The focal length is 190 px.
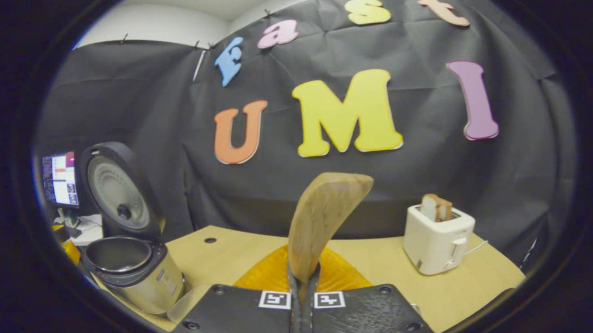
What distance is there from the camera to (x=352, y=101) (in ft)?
1.96

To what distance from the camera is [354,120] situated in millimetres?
598

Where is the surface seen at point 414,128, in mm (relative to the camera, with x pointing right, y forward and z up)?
(371, 493, 142)

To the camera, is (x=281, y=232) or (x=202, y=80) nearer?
(x=281, y=232)

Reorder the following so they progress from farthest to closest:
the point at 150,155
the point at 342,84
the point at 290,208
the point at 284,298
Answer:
the point at 150,155
the point at 290,208
the point at 342,84
the point at 284,298

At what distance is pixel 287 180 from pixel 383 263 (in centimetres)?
48.5

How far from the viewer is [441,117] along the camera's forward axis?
437 mm

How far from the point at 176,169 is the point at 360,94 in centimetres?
111.8

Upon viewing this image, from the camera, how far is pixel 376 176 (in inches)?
22.34

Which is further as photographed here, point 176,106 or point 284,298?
point 176,106

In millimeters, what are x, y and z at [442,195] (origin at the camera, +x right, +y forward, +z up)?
(476, 464, -99)

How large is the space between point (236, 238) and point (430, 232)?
72.3 centimetres

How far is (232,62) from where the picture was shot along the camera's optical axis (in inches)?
36.64

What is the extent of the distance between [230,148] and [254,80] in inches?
16.29

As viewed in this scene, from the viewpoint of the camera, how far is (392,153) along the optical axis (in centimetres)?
53.8

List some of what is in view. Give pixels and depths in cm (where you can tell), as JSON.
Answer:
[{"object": "wooden table", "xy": [382, 263], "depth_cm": 41.7}, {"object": "white toaster", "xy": [437, 233], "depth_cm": 28.4}, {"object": "cooker", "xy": [132, 271]}, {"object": "clear container", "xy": [185, 306]}]

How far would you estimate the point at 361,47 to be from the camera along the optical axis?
22.32 inches

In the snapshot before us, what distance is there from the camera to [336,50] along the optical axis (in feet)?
2.04
